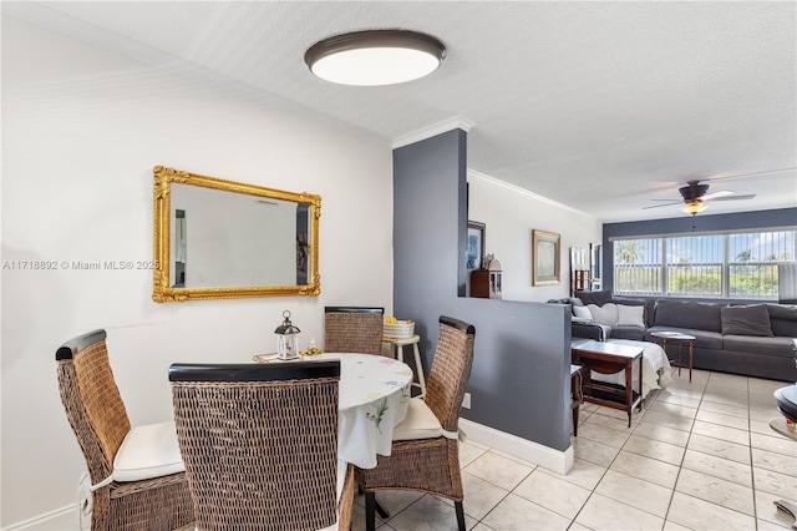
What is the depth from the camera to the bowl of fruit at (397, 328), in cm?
289.8
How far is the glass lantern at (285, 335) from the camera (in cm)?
204.3
